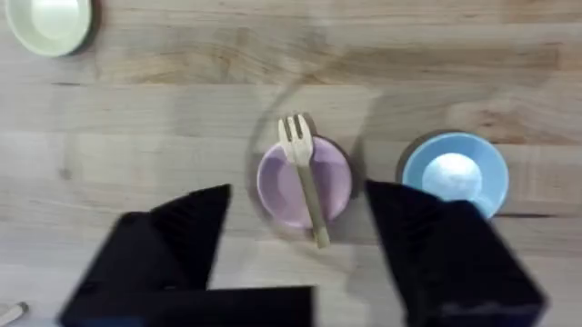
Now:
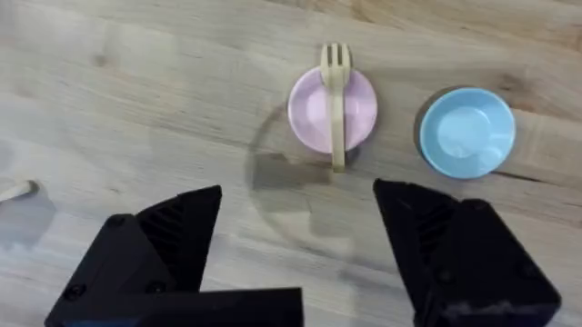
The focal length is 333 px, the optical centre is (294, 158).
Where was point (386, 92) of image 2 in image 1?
[357, 152]
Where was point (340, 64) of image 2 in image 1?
[300, 135]
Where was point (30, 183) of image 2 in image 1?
[22, 304]
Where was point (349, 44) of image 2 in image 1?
[306, 110]
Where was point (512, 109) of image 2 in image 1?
[499, 147]
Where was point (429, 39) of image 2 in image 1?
[391, 89]
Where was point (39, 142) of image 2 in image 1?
[23, 262]
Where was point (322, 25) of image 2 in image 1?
[275, 97]
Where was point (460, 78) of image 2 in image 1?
[434, 123]
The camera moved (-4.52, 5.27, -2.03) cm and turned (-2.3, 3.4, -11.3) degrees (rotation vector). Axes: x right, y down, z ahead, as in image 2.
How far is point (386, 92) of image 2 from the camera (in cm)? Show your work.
In image 1: (357, 152)
Lens distortion: small
Corrected for the turn = (357, 152) rotated by (2.3, -3.4, 11.3) degrees = (338, 149)
Shift in y = 149 − 92 = 57 px
Pixels from centre = 149 − 158 = -9 px
Depth = (focal length × move down − pixels from centre × move ahead) ÷ shift = (333 × 5.27 − (-9) × (-2.03)) ÷ 57 = (1754.91 − 18.27) ÷ 57 = 1736.64 ÷ 57 = 30.5 cm
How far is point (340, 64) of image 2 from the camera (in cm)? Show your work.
In image 1: (300, 135)
Lens distortion: small
Corrected for the turn = (300, 135) rotated by (2.3, -3.4, 11.3) degrees = (286, 121)
Shift in y = 121 − 64 = 57 px
Pixels from centre = 121 − 158 = -37 px
Depth = (focal length × move down − pixels from centre × move ahead) ÷ shift = (333 × 5.27 − (-37) × (-2.03)) ÷ 57 = (1754.91 − 75.11) ÷ 57 = 1679.8 ÷ 57 = 29.5 cm
